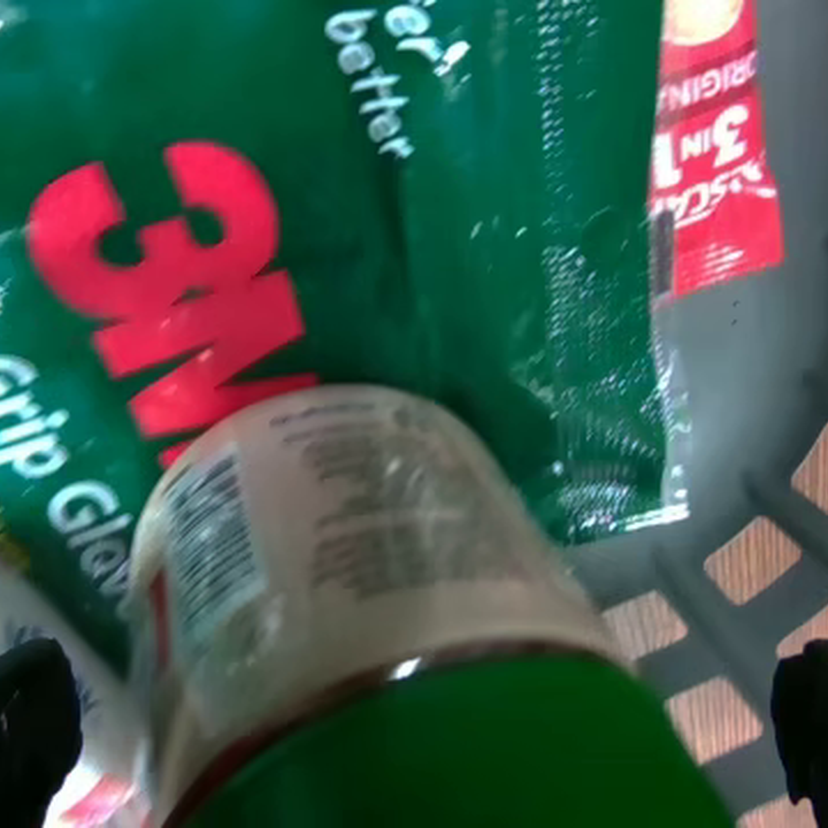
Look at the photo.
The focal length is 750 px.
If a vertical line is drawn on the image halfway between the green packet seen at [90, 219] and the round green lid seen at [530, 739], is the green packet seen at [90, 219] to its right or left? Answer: left
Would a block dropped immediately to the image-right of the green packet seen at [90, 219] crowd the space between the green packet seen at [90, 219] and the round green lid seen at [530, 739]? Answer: yes
